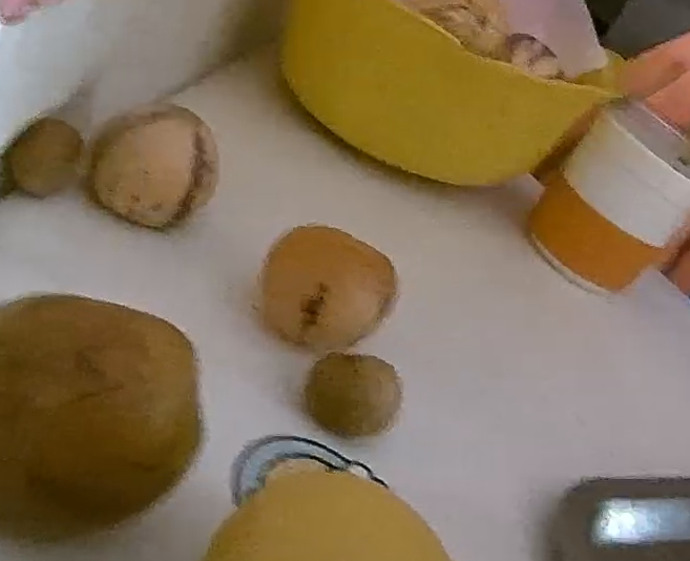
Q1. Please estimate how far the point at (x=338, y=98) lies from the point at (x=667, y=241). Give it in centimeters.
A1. 20.8 cm

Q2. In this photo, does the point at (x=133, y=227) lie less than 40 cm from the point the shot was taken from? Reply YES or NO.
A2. YES

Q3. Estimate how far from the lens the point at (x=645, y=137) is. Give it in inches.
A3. 16.1 in

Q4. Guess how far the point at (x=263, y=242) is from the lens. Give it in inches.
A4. 12.3 in

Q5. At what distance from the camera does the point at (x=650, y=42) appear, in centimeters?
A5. 70.8 cm

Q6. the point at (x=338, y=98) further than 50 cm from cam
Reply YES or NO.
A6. NO

